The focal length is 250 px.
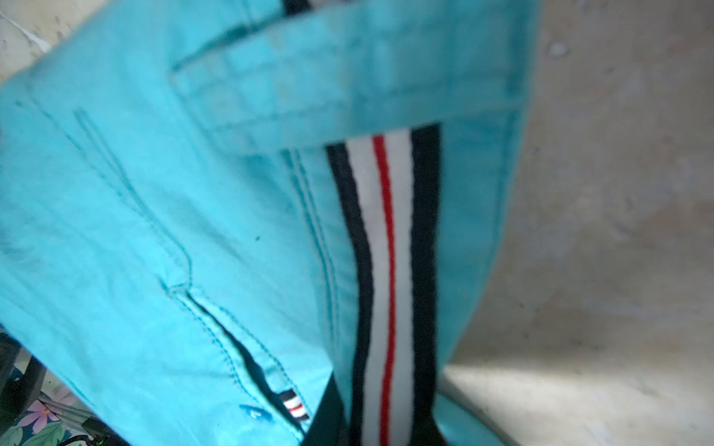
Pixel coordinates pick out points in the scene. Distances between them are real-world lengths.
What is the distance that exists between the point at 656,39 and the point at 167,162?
4.28 inches

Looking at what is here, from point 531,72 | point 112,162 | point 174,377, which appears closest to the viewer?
point 531,72

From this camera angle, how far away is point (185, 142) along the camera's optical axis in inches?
2.55

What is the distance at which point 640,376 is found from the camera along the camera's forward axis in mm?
67

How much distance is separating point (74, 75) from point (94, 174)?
0.03m

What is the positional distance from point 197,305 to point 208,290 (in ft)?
0.04

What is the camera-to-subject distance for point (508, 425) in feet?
0.30

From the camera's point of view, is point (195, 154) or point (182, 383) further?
point (182, 383)

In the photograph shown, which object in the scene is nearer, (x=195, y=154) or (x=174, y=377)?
(x=195, y=154)

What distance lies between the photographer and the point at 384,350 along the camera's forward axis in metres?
0.07

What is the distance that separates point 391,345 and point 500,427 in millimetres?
67

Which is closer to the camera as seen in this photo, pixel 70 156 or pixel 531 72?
pixel 531 72

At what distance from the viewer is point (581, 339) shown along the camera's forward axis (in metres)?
0.07

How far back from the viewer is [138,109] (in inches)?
2.58

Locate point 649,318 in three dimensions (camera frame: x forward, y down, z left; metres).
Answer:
(0.061, 0.022, -0.070)

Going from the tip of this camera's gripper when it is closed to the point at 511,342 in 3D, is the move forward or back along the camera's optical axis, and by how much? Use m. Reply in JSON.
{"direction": "back", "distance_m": 0.018}

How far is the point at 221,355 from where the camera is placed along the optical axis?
0.11 meters

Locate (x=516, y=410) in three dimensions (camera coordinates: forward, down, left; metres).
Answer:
(0.087, 0.062, -0.054)

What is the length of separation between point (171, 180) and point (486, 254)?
91 mm

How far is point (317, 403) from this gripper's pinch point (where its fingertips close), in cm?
4.0

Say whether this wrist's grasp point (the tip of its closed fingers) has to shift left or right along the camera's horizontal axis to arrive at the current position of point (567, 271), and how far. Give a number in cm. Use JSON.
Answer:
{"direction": "right", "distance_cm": 4.6}

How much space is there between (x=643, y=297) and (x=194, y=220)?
0.12 meters

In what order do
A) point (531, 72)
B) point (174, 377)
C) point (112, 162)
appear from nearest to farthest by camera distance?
point (531, 72) → point (112, 162) → point (174, 377)

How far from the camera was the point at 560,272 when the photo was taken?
6.3cm

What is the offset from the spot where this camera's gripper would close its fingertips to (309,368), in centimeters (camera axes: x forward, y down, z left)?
(1.0, 0.7, 2.6)

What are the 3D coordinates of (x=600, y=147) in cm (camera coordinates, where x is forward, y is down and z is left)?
(5.0, -1.4, -4.8)

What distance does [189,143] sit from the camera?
6.5 cm
